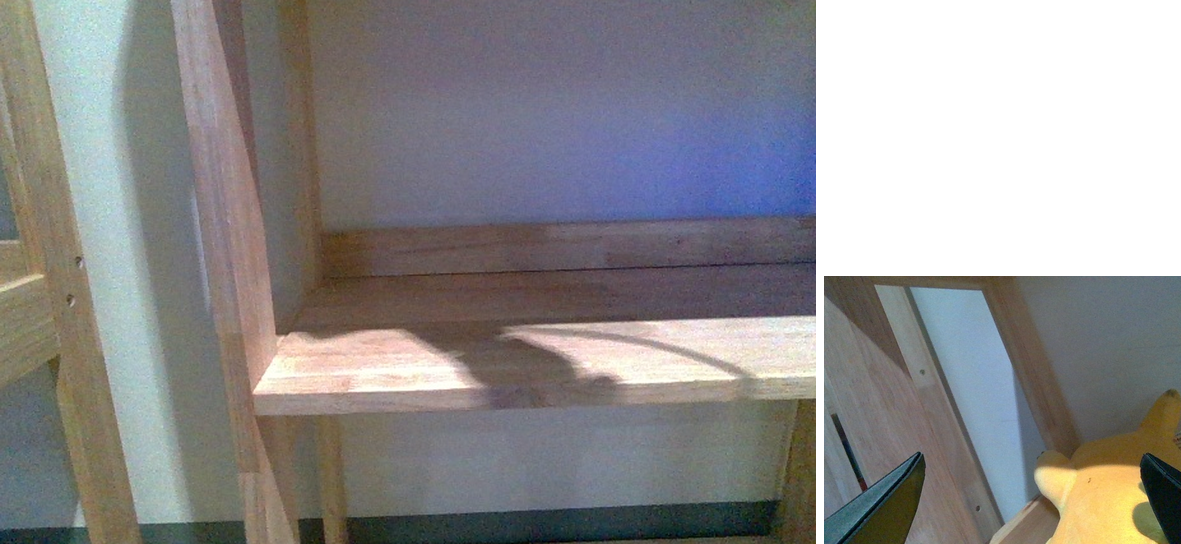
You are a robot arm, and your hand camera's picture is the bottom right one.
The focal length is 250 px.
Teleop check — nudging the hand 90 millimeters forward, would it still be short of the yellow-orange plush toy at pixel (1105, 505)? No.
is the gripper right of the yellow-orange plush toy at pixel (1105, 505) No.
